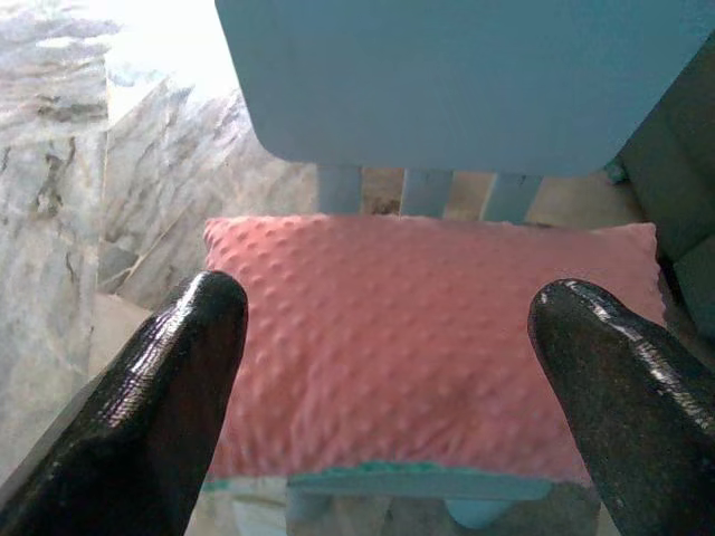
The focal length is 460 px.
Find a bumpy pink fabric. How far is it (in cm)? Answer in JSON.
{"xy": [391, 354], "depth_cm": 33.5}
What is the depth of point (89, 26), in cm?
128.5
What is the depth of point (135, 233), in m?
0.935
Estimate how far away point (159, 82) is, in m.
1.171
